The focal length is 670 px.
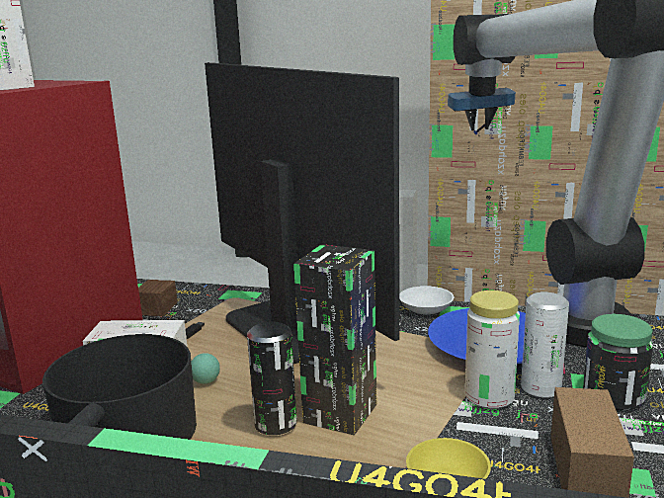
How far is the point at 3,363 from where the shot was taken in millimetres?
1007

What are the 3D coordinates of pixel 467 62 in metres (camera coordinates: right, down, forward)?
(0.284, -0.388, 1.381)

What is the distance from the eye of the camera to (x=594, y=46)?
932mm

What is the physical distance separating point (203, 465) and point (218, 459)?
0.011 metres

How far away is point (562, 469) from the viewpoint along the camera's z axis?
2.306ft

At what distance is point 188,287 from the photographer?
4.271 feet

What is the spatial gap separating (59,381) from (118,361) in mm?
82

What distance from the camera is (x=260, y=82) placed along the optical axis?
102.9 centimetres

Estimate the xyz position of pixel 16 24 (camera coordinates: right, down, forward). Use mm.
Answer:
(-425, -303, 906)

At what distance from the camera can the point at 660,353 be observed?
97.9 cm

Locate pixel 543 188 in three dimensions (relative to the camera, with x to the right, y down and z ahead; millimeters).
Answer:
(700, -201, 2180)

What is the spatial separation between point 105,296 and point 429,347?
1.683 feet

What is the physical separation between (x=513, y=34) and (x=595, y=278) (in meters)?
0.457

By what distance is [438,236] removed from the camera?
233.0cm

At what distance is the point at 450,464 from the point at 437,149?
161.1cm

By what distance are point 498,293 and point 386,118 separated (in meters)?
0.267

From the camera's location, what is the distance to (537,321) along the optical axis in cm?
84.2

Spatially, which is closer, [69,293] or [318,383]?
[318,383]

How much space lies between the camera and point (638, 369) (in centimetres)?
81.7
